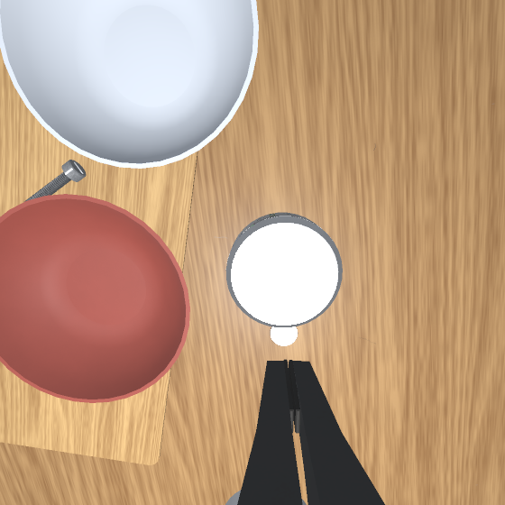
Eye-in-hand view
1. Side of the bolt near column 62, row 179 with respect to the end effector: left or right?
Should be left.
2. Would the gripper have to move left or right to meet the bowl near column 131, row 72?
The bowl near column 131, row 72? left.
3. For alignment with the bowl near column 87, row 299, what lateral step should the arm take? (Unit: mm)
Probably 157 mm to the left.
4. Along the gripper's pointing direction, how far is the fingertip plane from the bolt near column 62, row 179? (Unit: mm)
Roughly 118 mm ahead of the tips.
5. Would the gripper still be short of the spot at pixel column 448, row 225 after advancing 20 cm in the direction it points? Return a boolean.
False
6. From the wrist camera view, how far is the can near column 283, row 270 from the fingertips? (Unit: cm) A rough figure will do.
Close to 10 cm.
